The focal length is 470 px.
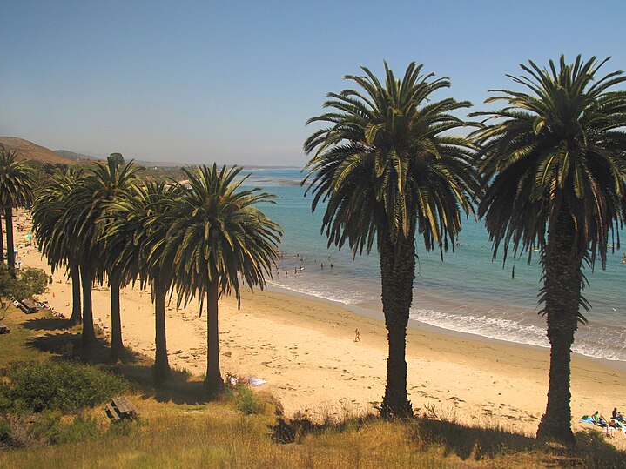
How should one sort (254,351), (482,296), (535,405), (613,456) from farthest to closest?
(482,296), (254,351), (535,405), (613,456)

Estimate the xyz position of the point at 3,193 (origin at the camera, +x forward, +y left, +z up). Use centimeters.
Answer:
(2866, 1891, 250)

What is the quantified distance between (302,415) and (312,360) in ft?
29.8

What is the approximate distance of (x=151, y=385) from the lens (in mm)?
18506

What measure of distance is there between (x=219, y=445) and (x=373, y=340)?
2090 centimetres

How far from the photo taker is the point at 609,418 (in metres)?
19.7

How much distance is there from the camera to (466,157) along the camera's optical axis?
1286cm

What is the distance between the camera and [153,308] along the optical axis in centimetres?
3614

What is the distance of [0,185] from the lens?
1112 inches

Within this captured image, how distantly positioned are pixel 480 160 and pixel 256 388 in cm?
1385

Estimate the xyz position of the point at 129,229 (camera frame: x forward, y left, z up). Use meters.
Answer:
(17.87, 6.99, 0.20)

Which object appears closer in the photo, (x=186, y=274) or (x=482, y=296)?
(x=186, y=274)

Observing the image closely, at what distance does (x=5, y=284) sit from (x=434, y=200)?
2869cm

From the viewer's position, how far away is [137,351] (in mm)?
25415

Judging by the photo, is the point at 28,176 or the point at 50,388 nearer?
the point at 50,388

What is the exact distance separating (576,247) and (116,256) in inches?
621

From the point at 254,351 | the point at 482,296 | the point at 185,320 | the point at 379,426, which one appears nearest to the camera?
the point at 379,426

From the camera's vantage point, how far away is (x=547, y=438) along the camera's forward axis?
11.9m

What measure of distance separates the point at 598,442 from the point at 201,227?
14148 millimetres

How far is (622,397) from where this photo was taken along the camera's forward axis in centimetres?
2203

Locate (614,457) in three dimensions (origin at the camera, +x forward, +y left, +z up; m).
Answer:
(10.42, -6.69, -4.95)

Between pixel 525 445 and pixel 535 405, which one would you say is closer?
pixel 525 445

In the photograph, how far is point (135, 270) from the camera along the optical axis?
17.9 m
